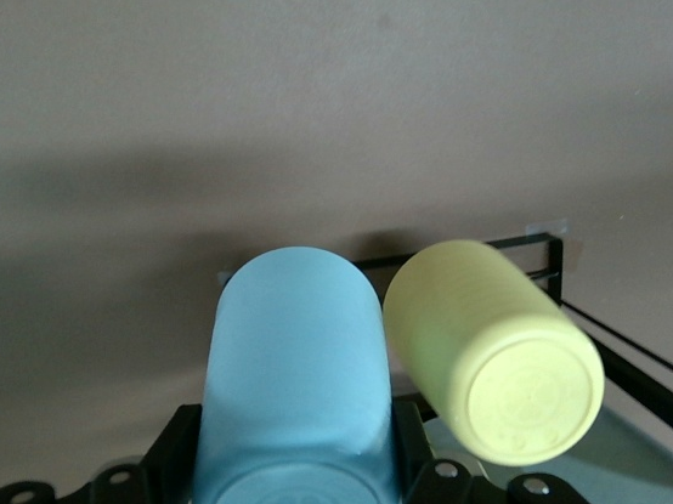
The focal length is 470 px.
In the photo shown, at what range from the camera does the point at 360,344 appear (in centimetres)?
15.3

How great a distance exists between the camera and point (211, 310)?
0.30 meters

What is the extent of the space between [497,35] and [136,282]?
0.27 metres

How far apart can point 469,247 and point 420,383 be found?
74 millimetres

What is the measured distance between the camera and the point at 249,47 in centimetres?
26.3

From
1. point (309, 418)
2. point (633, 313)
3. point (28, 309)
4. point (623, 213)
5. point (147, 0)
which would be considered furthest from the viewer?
point (633, 313)

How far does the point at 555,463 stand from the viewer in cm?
23.3

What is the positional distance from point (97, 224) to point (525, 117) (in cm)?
27.7

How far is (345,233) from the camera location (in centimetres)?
30.7

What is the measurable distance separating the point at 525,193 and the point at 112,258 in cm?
27.3

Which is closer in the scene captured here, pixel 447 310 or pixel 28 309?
pixel 447 310

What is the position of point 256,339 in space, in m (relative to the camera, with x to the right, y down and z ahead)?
(-0.025, 0.027, 0.148)

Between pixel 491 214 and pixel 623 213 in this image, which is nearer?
pixel 491 214

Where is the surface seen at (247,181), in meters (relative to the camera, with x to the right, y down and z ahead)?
(-0.054, -0.043, 0.285)

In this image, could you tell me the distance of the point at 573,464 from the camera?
0.23 m

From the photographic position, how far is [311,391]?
13.1 centimetres

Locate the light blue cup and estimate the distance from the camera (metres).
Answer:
[295, 374], 0.135 metres

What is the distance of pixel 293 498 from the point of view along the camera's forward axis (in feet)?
0.39
